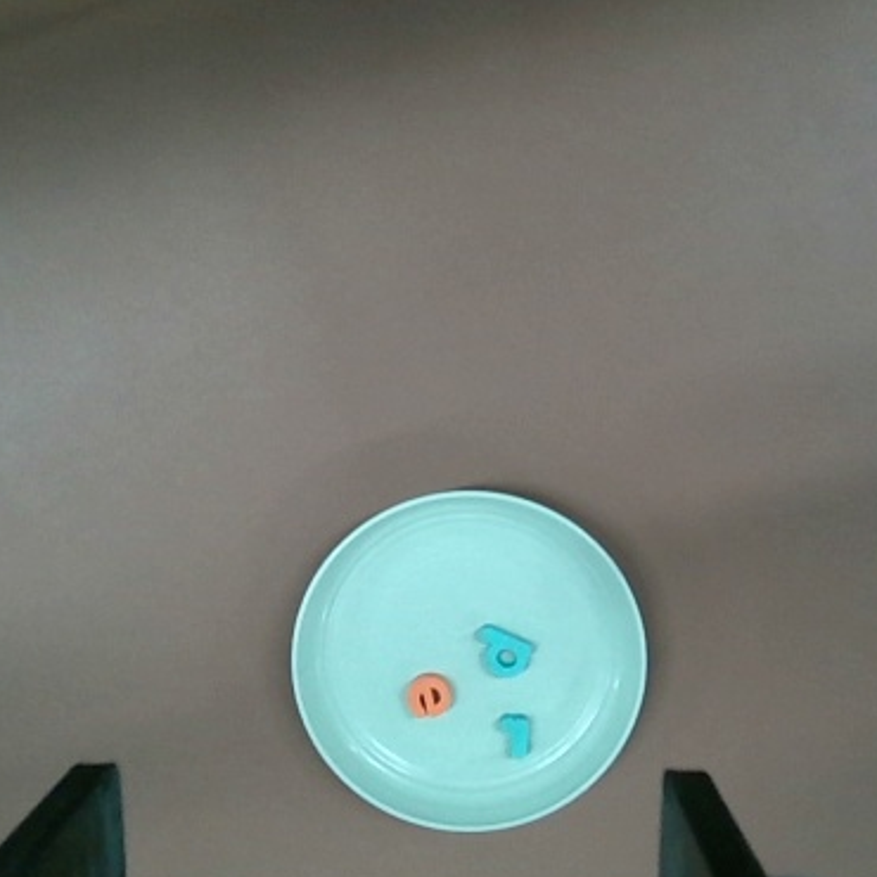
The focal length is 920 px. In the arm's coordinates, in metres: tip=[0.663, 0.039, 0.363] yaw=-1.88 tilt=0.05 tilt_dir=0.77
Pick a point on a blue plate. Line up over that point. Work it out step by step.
Blue plate: pixel (484, 593)
Where the gripper would land: (462, 505)
Offset right in the image ≈ 0.012 m
Offset up in the image ≈ -0.054 m
Image right, in the arm's axes = (cos(yaw), sin(yaw)) = (cos(-1.88), sin(-1.88)) = (-0.304, -0.953)
Image up, in the arm's axes = (-sin(yaw), cos(yaw)) = (0.953, -0.304)
Move = offset right × image right + offset up × image up = 0.012 × (-0.304, -0.953) + (-0.054) × (0.953, -0.304) = (-0.055, 0.005) m
New position = tip + move = (0.663, 0.039) + (-0.055, 0.005) = (0.608, 0.044) m
Length of the move = √((-0.055)² + 0.005²) = 0.055 m
Lined up to begin with (within 0.02 m)? 0.055 ≥ 0.02, so no
